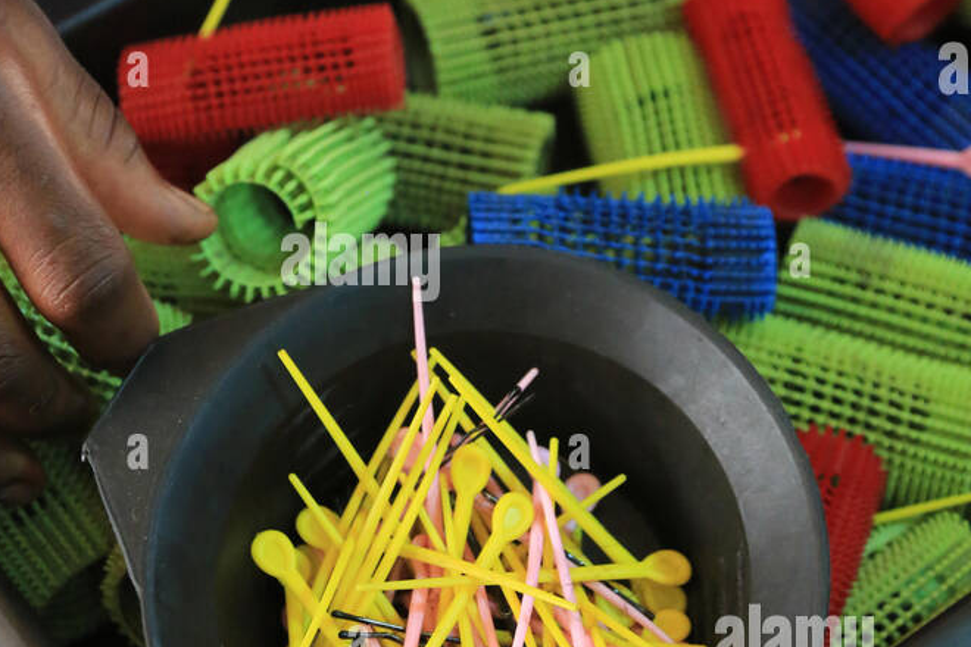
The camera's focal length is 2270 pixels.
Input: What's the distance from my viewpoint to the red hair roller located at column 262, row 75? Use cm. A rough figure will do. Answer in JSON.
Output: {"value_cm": 54}
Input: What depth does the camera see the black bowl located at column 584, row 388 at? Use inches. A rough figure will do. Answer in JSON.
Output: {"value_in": 19}
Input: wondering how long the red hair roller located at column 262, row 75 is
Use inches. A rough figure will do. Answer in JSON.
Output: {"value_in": 3}
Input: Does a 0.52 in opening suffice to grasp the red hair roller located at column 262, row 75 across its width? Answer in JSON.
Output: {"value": false}
